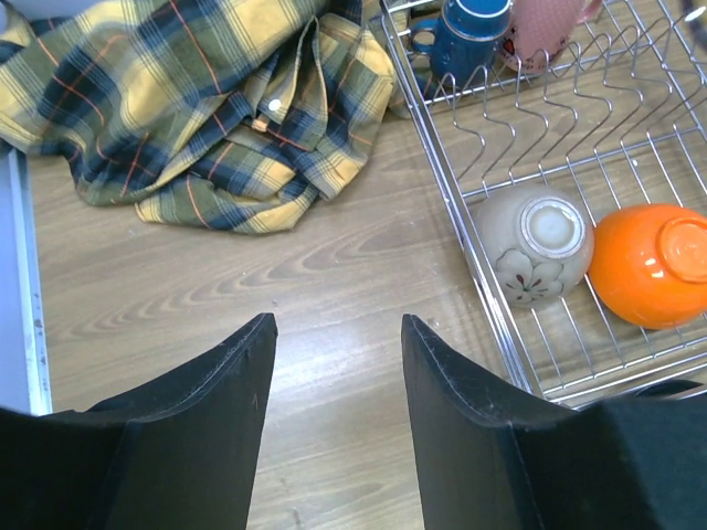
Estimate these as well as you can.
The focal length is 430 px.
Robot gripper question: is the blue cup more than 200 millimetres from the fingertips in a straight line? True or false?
True.
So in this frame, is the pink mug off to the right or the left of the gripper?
Right.
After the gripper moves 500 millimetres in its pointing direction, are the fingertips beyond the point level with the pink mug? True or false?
True.
